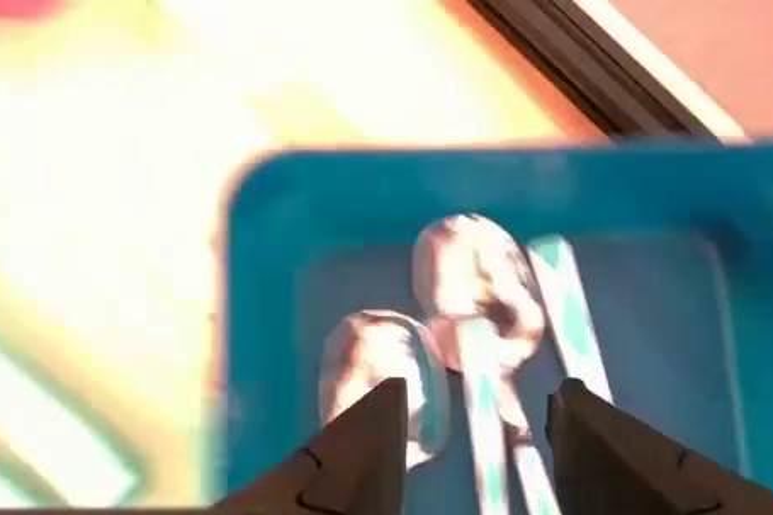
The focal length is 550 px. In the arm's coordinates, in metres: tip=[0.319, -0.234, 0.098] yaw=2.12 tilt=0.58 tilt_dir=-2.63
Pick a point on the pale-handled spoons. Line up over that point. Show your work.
Pale-handled spoons: pixel (473, 356)
Spot straight below the gripper: (446, 419)
Offset right in the image ≈ 0.010 m
Offset up in the image ≈ 0.024 m
Image right, in the arm's axes = (cos(yaw), sin(yaw)) = (cos(2.12), sin(2.12)) = (-0.522, 0.853)
Image up, in the arm's axes = (-sin(yaw), cos(yaw)) = (-0.853, -0.522)
Move = offset right × image right + offset up × image up = 0.010 × (-0.522, 0.853) + 0.024 × (-0.853, -0.522) = (-0.026, -0.004) m
Goal = tip + move = (0.319, -0.234) + (-0.026, -0.004) = (0.293, -0.238) m
Length of the move = √((-0.026)² + (-0.004)²) = 0.026 m
Lined up before the move (within 0.02 m)? 0.026 ≥ 0.02, so no
